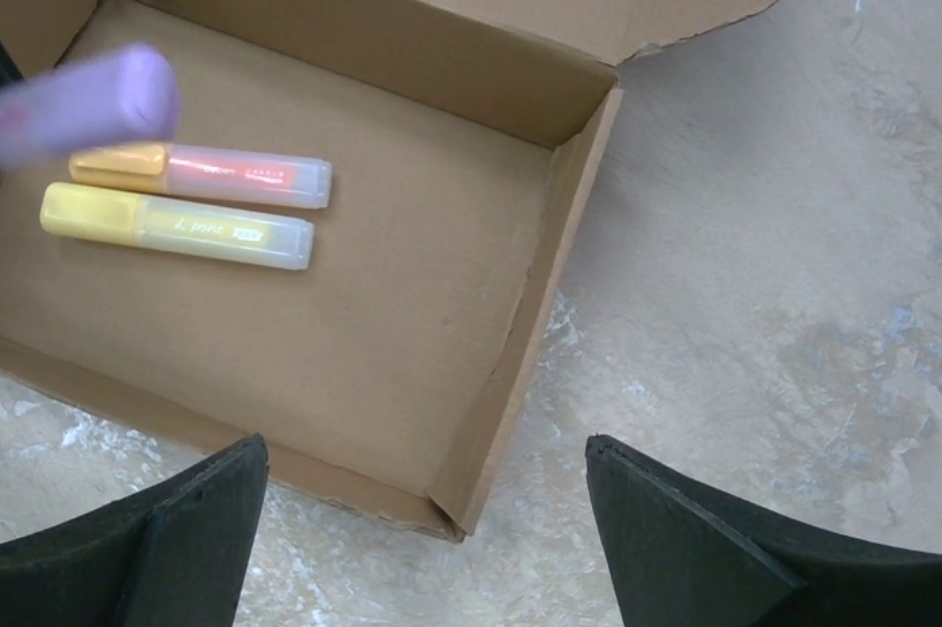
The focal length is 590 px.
distance gripper fingertips→the yellow highlighter at (x=97, y=214), in cm? Reply in plain English. -> Distance from the fingertips to the yellow highlighter at (x=97, y=214): 19.6 centimetres.
Which one is the hand closer to, the purple highlighter at (x=104, y=101) or the orange highlighter at (x=168, y=168)? Answer in a sentence. -> Among the purple highlighter at (x=104, y=101) and the orange highlighter at (x=168, y=168), the end effector's fingertips are closer to the purple highlighter.
Tell me if the tool tip is pointed at the cardboard at (x=358, y=357) with no more than 4 centimetres of miss. -> no
What distance separates the cardboard at (x=358, y=357) from the camera, in cm? Answer in a sentence. -> The cardboard at (x=358, y=357) is at a depth of 26.7 centimetres.
Are my finger tips less than 40 centimetres off from the overhanging lid? -> yes
